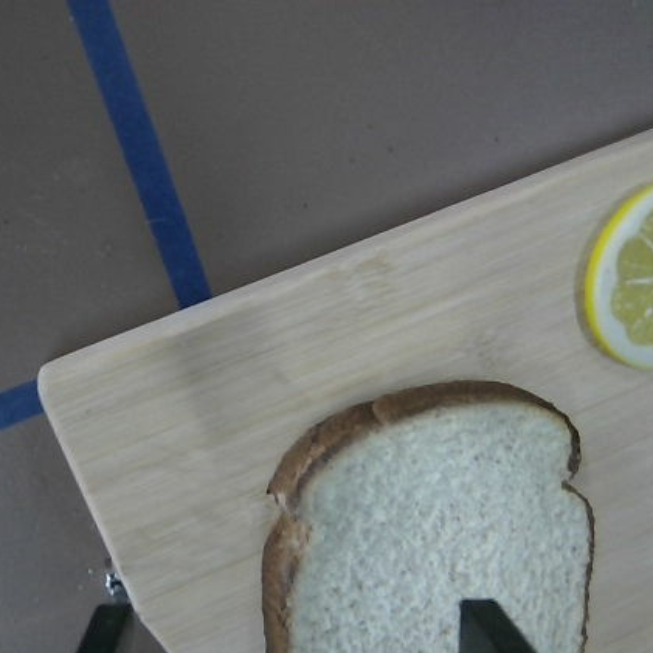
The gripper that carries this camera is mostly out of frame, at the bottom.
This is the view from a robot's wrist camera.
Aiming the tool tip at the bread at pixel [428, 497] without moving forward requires 4.2cm right and 1.6cm up.
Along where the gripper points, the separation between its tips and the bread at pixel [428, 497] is 4.9cm.
